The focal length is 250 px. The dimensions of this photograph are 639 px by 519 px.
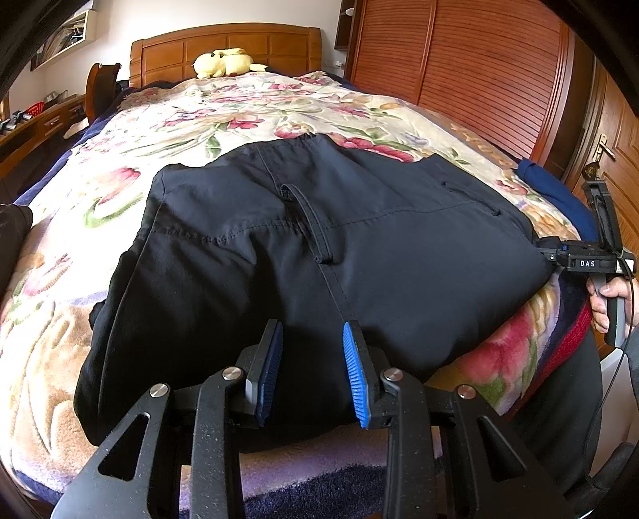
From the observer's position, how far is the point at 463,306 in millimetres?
149

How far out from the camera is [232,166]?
0.801 feet

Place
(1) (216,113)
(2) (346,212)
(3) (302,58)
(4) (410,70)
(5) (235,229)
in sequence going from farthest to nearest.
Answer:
(3) (302,58) → (4) (410,70) → (1) (216,113) → (2) (346,212) → (5) (235,229)

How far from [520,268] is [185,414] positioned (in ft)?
0.85

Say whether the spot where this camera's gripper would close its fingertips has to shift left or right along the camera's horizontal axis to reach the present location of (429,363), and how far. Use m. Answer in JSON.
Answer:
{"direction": "right", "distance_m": 0.067}

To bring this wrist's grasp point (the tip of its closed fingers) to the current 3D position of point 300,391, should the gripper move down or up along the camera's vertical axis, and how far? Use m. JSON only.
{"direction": "down", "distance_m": 0.026}

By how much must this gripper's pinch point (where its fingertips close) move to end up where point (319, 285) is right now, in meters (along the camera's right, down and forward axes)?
(0.004, -0.023, 0.028)

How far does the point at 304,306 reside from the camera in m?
0.15

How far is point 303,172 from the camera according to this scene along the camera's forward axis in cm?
25.6

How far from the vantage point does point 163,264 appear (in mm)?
141

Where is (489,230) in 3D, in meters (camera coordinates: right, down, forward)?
(0.183, -0.040, 0.209)

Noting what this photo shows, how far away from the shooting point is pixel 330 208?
215 mm

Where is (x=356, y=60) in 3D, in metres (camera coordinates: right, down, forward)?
(0.279, -1.366, 1.173)

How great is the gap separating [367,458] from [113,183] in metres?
0.43

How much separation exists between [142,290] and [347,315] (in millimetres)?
125

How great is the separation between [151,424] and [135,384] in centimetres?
5.8

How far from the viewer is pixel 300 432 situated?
0.10 m

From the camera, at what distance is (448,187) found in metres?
0.27

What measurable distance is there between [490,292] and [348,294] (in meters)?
0.12

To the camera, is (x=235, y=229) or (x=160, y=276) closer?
(x=160, y=276)

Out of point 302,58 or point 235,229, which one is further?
point 302,58

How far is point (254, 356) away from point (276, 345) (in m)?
0.01

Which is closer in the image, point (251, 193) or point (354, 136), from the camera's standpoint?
point (251, 193)

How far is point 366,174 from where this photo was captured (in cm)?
25.8

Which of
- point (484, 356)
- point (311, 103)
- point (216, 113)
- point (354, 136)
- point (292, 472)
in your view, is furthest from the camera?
point (311, 103)

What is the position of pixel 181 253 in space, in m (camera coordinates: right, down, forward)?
(-0.091, -0.010, 0.153)

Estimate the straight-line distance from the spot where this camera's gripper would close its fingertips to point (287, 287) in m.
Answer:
0.04
